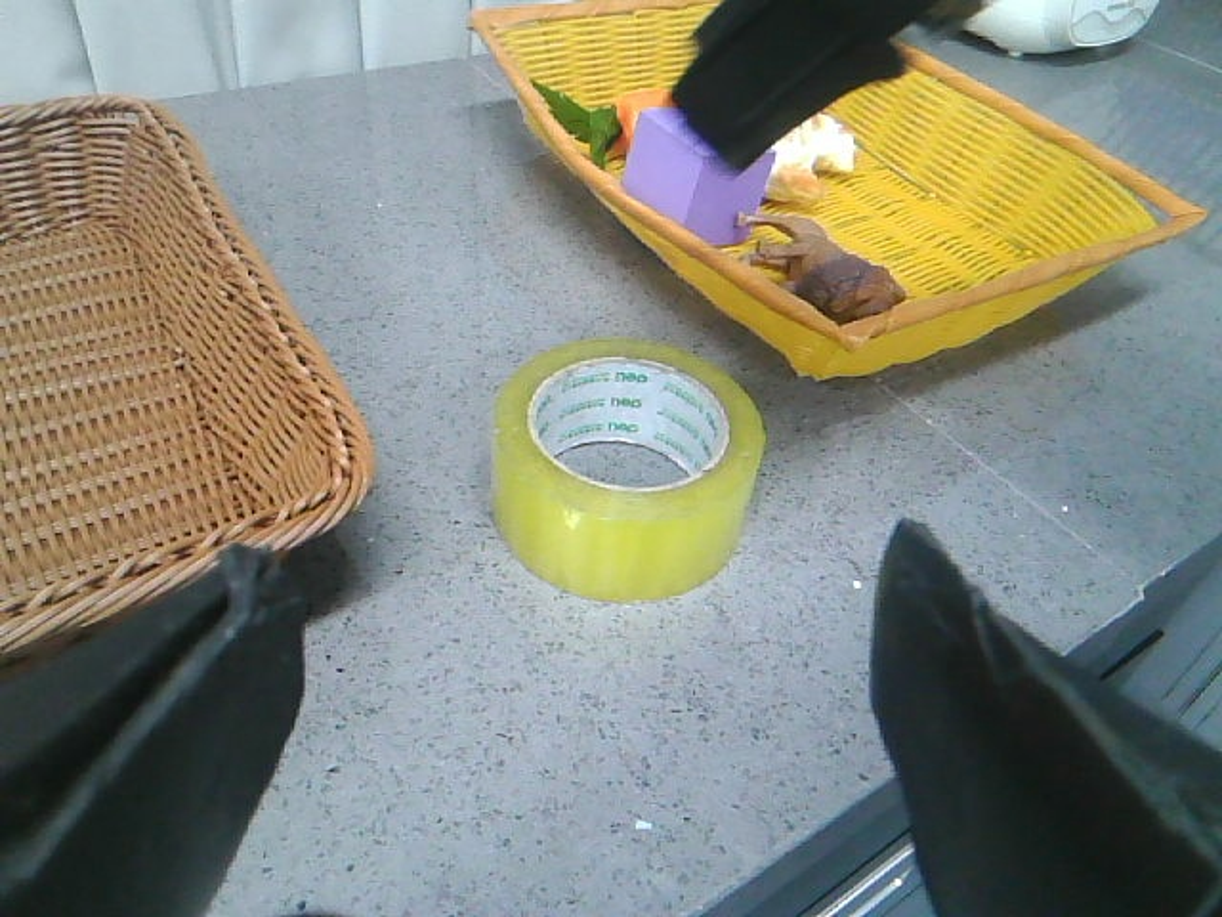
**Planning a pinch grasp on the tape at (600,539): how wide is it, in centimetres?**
The tape at (600,539): about 10.1 centimetres.

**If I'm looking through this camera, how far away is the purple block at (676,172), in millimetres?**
I'd say 526 millimetres.

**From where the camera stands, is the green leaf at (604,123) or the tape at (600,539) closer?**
The tape, by the look of it.

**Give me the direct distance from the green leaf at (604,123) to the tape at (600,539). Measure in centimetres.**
33.4 centimetres or so.

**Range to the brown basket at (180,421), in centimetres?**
Close to 39.9 centimetres.

